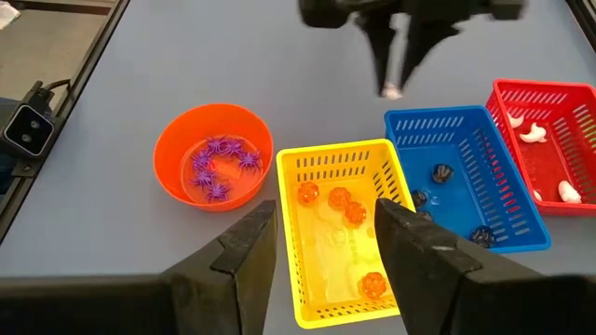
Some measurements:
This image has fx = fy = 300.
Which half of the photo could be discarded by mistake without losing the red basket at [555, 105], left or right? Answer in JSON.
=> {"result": "left"}
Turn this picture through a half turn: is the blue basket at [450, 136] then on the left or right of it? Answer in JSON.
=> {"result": "left"}
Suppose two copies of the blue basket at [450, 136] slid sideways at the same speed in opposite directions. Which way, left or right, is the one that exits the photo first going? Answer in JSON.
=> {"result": "right"}
